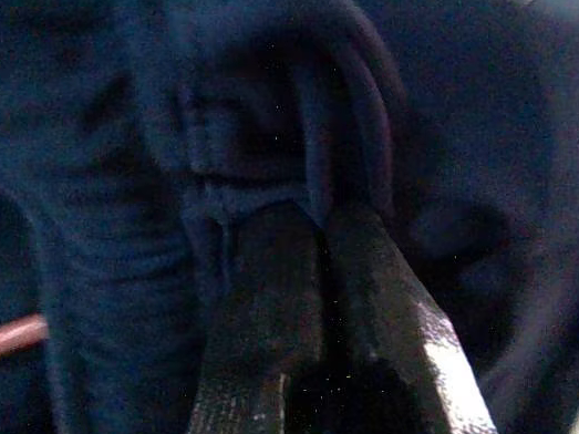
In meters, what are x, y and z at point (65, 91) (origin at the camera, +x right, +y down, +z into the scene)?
(-0.038, -0.022, 0.075)

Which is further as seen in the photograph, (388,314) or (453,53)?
(453,53)

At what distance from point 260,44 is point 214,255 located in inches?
1.57

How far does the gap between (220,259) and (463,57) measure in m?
0.07

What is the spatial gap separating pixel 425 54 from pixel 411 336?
0.06m

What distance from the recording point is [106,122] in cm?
7.8

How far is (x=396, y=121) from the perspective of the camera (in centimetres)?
9.2

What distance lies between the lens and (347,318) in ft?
0.21

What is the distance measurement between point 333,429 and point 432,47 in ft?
0.25

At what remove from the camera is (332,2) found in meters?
0.07

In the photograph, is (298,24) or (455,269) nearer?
(298,24)

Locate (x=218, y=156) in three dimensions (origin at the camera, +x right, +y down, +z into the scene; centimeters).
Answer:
(-1.3, -1.1, 7.9)

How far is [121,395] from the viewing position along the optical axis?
90 mm

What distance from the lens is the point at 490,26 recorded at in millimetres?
96

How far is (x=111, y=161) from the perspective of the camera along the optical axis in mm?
80

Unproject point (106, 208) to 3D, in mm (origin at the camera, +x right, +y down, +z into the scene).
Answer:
(-34, -2, 83)

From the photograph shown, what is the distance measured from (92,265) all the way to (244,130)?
1.55 inches

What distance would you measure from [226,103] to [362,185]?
3.0cm

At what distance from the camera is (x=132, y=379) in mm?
90

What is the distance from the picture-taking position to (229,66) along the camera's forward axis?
0.07 m

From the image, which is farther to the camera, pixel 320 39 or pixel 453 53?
pixel 453 53
